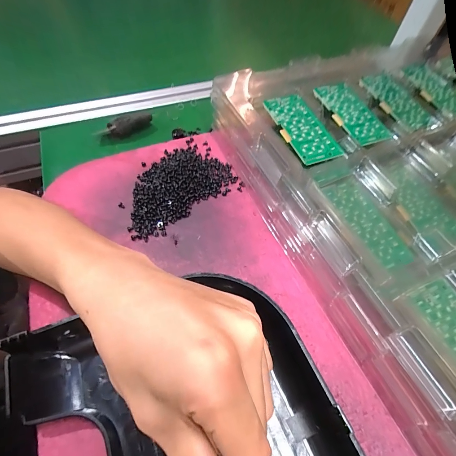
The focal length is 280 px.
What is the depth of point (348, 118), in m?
0.310
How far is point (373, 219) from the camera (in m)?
0.257
